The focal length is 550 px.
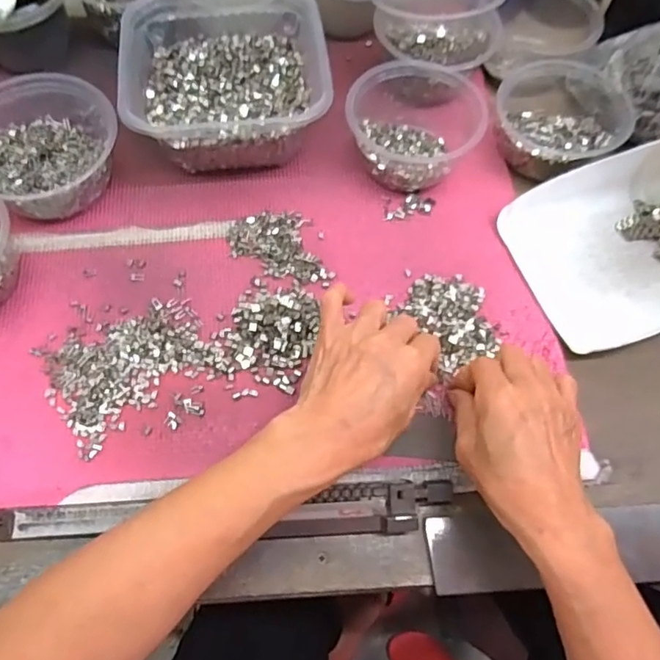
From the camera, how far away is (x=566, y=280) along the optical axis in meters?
0.469

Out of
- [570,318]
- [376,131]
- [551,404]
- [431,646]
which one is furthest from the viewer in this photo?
[431,646]

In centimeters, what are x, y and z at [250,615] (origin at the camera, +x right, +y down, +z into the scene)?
(-8.3, 29.8, 56.1)

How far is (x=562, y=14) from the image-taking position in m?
0.619

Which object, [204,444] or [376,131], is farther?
[376,131]

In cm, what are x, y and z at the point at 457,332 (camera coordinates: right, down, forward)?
(10.0, 0.3, 43.7)

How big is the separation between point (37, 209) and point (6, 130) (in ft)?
0.332

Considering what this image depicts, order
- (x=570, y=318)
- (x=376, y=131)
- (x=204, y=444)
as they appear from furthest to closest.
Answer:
(x=376, y=131), (x=570, y=318), (x=204, y=444)

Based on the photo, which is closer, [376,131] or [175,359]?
[175,359]

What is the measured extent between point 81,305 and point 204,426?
14.7cm

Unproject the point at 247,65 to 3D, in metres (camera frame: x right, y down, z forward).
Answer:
(-0.079, -0.249, 0.520)

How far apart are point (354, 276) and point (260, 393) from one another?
0.129 meters

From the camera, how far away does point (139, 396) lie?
40.3cm

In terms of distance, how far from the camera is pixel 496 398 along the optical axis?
1.114ft

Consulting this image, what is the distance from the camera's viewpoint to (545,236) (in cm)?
48.6

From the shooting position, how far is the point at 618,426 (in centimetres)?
42.4

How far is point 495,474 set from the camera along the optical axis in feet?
1.088

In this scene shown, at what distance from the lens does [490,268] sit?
471 millimetres

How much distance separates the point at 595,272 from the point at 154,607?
1.379 feet

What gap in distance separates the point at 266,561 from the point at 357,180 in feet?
1.087

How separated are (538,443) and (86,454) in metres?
0.302

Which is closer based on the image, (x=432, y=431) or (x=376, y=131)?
(x=432, y=431)

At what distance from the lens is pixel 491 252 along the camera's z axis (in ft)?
1.567
